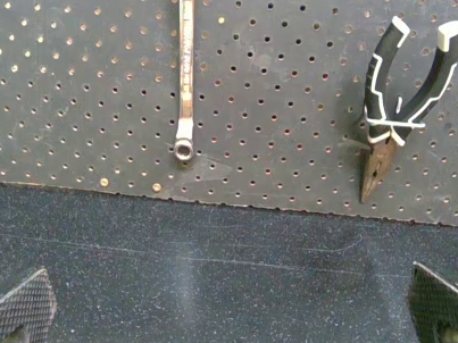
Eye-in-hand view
* **the pegboard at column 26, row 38 distance (gripper tips):** 0.31 m.
* **TCP delta to the slim silver wrench:** Left by 0.04 m / up by 0.04 m / forward by 0.24 m.
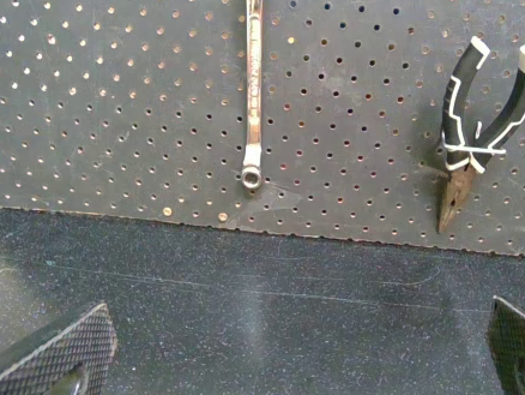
* **the slim silver wrench distance (gripper tips):** 0.25 m.
* **TCP delta to the pegboard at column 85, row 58:** Left by 0.19 m / up by 0.02 m / forward by 0.25 m.
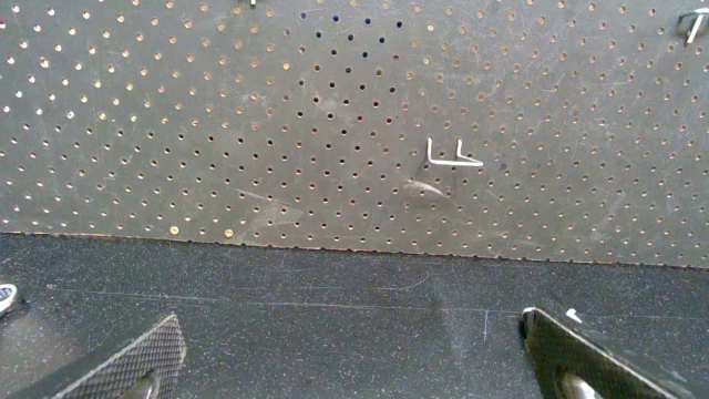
* **the pegboard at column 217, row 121 distance (gripper tips):** 0.26 m.
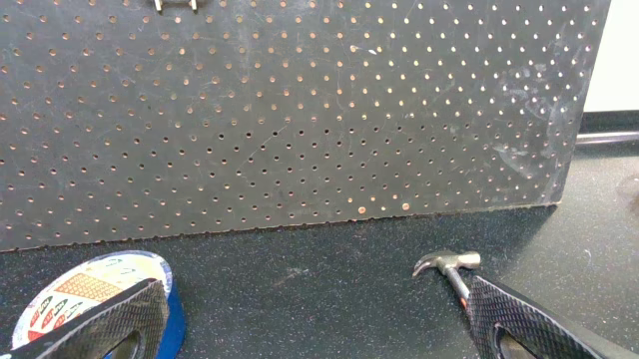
* **the pegboard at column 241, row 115 distance (gripper tips):** 0.24 m.
